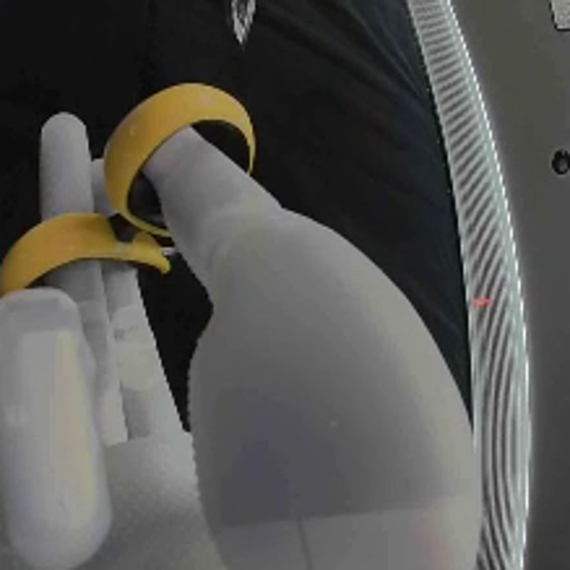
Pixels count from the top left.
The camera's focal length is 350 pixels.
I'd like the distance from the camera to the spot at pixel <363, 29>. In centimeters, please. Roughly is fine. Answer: Approximately 134 centimeters
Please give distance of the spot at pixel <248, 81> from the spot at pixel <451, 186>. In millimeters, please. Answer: Approximately 1003 millimeters
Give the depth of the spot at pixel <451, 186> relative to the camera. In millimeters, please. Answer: Approximately 1468 millimeters
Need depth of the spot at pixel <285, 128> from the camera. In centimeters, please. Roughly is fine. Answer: Approximately 96 centimeters
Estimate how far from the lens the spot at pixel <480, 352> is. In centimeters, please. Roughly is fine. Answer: Approximately 133 centimeters
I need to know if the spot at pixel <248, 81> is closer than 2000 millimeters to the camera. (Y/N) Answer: Y
